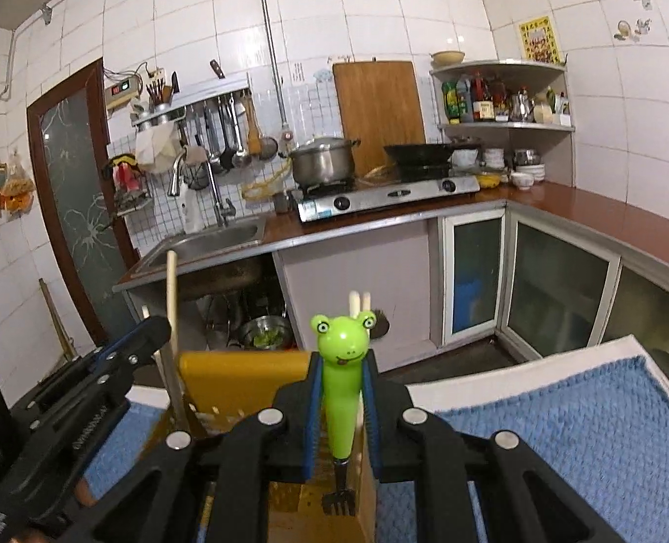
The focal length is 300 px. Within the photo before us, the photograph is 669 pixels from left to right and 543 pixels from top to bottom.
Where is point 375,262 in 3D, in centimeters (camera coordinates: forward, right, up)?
(110.1, 14.8, 3.2)

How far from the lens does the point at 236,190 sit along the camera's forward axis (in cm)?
135.3

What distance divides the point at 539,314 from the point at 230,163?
1.46 metres

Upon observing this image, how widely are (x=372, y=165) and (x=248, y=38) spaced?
92.9cm

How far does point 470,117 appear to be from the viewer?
50.89 inches

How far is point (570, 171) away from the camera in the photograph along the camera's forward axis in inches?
45.03

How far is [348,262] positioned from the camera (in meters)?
1.07

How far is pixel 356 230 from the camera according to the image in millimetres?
959

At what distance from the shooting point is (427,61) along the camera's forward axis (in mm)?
1310

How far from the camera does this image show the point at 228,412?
0.19 metres

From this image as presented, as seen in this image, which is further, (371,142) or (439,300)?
(371,142)

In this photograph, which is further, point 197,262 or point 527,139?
point 527,139

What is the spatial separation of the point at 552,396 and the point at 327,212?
2.832ft

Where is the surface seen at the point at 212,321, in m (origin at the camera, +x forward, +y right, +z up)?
(1.499, -0.647, -0.260)

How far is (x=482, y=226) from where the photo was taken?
1071 millimetres

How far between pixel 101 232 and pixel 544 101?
2428 millimetres

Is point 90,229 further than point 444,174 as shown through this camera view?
Yes

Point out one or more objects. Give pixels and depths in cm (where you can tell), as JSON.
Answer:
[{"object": "stove", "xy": [389, 194], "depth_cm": 102.7}, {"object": "green frog-handled fork", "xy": [342, 390], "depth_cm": 11.6}, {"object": "blue towel", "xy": [561, 424], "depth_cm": 22.4}, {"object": "sink", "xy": [212, 243]}, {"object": "yellow perforated utensil holder", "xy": [241, 380], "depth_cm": 17.8}]
